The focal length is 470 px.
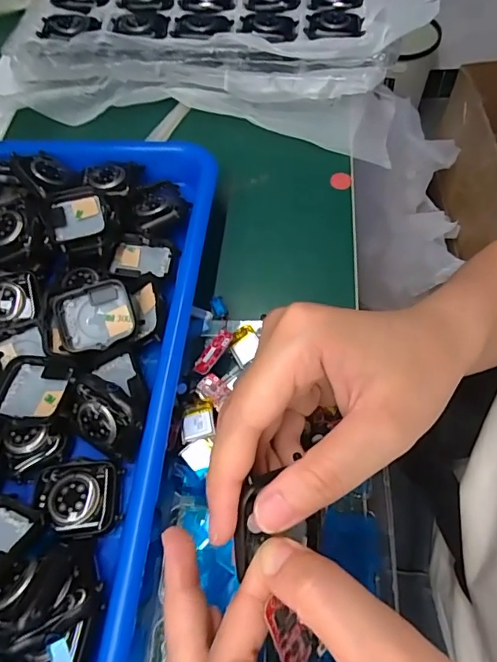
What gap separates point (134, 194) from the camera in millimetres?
326

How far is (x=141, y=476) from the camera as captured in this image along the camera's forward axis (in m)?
0.246

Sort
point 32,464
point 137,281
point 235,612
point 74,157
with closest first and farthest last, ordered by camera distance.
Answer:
point 235,612
point 32,464
point 137,281
point 74,157

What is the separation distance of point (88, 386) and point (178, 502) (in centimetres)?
7.5

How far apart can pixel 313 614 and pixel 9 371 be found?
206 mm

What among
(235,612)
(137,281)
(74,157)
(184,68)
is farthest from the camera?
(184,68)

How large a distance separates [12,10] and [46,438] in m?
0.461

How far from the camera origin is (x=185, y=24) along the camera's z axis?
1.237ft

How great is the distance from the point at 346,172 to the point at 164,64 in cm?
17.4

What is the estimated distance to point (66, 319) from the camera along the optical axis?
28.0cm

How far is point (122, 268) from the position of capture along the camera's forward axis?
30.8cm

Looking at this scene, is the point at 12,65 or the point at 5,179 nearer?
the point at 5,179

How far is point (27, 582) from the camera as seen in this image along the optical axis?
0.212m

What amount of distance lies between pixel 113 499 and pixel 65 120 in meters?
0.323

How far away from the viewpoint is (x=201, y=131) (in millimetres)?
382

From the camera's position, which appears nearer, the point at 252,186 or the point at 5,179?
the point at 5,179

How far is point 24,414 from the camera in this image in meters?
0.260

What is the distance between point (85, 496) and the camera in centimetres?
23.9

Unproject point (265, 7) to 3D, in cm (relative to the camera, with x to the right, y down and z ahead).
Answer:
(1.5, -27.1, 38.6)

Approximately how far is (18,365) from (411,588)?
0.325 meters

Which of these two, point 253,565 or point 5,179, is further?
point 5,179

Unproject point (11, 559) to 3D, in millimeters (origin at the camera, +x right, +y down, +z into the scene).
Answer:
(-103, 100, 218)

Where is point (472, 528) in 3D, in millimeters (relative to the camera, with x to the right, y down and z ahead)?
(149, 131, 306)
